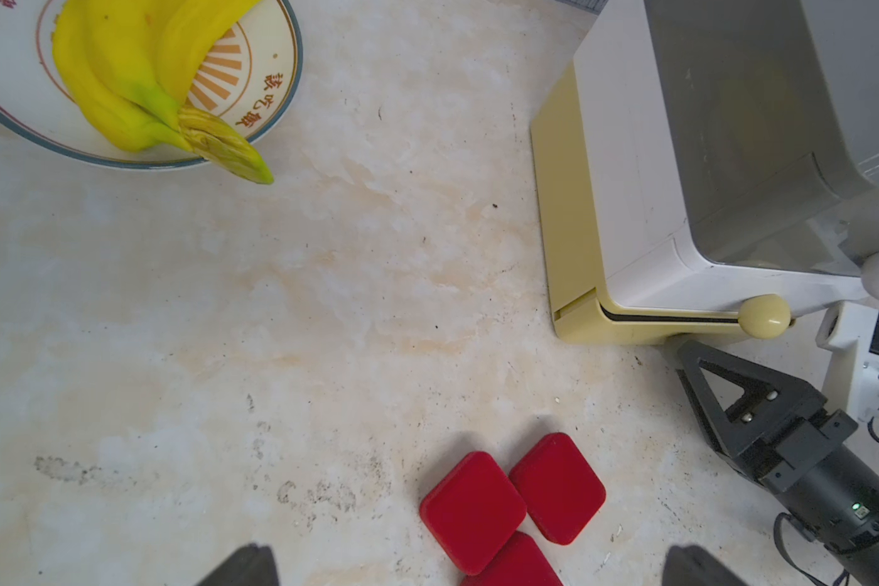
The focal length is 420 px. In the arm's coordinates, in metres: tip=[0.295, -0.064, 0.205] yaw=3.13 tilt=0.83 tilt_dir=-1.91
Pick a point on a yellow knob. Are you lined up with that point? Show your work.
Yellow knob: at (763, 310)
Going straight down, the gripper lands at: (356, 496)
Gap right in the picture ≈ 0.236 m
Gap up in the picture ≈ 0.107 m
Picture right, in the arm's axes = (cos(yaw), sin(yaw)) = (cos(3.13), sin(3.13)) = (-1.000, 0.012)
Picture up, in the arm's axes = (-sin(yaw), cos(yaw)) = (-0.012, -1.000)
Move = gap right · picture right + gap up · picture up = 0.236 · (-1.000, 0.012) + 0.107 · (-0.012, -1.000) = (-0.237, -0.104) m
New position = tip + move = (0.295, -0.064) + (-0.237, -0.104) = (0.058, -0.168) m
Distance to move = √((-0.237)² + (-0.104)²) = 0.259 m
Lined up (within 0.02 m)? 0.259 ≥ 0.02, so no
